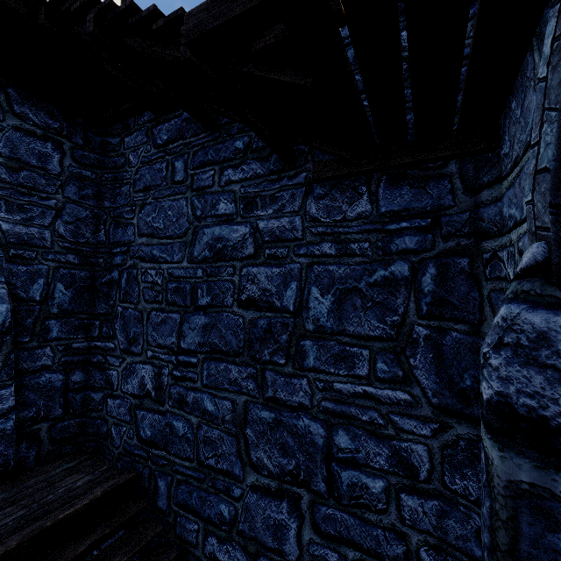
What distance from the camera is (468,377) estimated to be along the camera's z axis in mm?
2428

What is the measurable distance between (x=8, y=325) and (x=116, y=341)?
4.62 ft

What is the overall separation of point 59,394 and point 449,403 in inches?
226

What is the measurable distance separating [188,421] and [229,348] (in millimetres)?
1275

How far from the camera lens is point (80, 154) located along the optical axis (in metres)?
5.02

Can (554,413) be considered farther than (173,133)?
No

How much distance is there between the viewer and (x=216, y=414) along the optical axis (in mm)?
3766

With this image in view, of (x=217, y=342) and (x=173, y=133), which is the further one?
(x=173, y=133)

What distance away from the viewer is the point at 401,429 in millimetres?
2717

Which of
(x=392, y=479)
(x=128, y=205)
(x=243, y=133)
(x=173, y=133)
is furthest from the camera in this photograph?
(x=128, y=205)

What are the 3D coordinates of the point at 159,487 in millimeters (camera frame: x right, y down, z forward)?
(-1784, 3069, 4152)

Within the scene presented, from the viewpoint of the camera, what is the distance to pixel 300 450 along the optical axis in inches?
125

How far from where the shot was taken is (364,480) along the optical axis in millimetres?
2844

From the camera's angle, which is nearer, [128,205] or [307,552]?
[307,552]

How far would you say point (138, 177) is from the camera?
4891mm

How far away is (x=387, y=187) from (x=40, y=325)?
5.49 metres

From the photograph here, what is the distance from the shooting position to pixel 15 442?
13.4ft

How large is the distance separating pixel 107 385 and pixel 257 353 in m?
3.19

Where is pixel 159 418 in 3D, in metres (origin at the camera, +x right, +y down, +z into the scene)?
(-1.83, 2.09, 4.25)

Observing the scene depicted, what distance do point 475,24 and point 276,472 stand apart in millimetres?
4145

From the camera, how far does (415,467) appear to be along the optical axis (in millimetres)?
2641

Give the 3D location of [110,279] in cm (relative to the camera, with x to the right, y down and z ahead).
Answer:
(-306, -2, 507)

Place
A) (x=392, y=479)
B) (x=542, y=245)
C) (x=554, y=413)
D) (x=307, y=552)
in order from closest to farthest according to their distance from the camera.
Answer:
(x=554, y=413) < (x=542, y=245) < (x=392, y=479) < (x=307, y=552)
